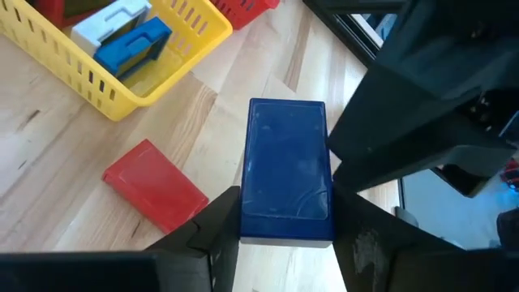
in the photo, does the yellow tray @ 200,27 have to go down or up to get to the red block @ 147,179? down
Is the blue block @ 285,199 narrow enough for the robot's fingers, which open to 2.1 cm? nope
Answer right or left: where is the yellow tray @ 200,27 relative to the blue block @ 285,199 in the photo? left
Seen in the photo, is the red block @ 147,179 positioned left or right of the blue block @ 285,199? left
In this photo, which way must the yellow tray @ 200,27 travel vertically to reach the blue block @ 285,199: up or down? down
